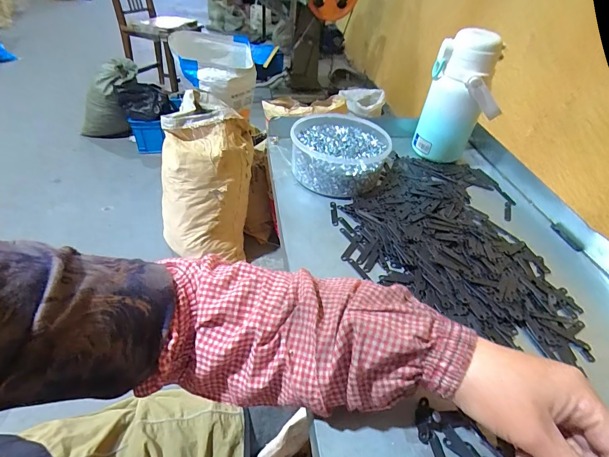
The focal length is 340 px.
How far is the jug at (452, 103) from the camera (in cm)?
55.9
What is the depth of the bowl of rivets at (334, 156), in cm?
55.0
